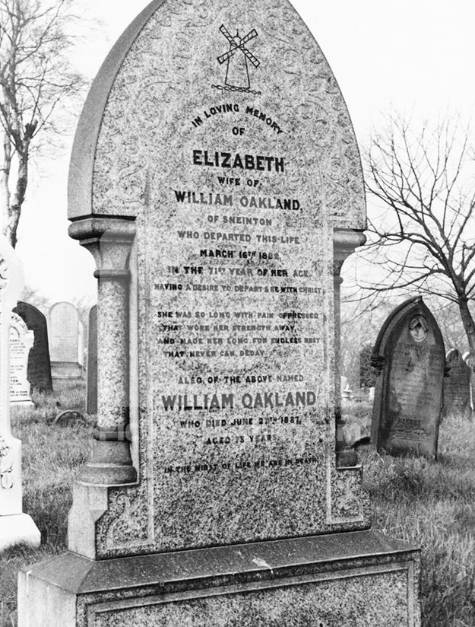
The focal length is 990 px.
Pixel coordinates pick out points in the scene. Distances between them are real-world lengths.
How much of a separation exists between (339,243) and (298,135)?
0.54 metres

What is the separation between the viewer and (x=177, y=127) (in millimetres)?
4267

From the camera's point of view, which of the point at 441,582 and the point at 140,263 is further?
the point at 441,582

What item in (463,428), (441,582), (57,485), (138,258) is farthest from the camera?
(463,428)

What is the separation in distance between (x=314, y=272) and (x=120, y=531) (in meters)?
1.48

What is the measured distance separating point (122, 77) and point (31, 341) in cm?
1209

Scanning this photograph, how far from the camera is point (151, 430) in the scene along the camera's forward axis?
415 cm

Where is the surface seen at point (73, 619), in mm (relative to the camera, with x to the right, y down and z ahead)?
(-635, 1180, 3802)

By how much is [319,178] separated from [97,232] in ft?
3.82

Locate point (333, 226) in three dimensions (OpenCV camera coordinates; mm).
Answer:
(451, -410, 4652)

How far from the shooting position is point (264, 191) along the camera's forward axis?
450 centimetres

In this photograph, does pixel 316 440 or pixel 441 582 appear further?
pixel 441 582

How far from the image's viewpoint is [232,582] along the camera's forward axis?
4131 mm

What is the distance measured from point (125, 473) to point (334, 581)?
3.57 ft

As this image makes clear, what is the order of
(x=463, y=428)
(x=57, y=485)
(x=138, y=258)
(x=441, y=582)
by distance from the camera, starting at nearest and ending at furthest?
(x=138, y=258), (x=441, y=582), (x=57, y=485), (x=463, y=428)

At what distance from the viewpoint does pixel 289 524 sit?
14.6 ft

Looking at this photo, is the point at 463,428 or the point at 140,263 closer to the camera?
the point at 140,263

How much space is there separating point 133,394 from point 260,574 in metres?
0.94

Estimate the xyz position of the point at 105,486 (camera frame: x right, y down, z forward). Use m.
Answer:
(-0.54, 0.71, 4.02)

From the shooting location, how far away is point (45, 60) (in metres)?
24.7

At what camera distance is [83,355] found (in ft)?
88.1

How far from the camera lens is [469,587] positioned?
5540 millimetres

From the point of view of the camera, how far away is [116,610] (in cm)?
387
